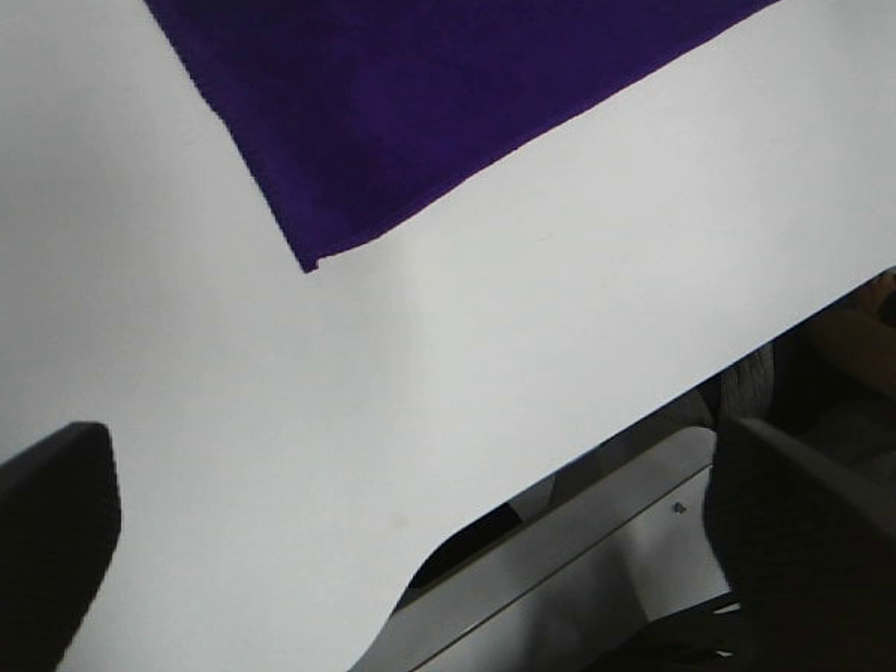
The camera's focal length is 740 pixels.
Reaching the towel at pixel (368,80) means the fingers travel one centimetre to the left, five centimetres up and fifteen centimetres forward.
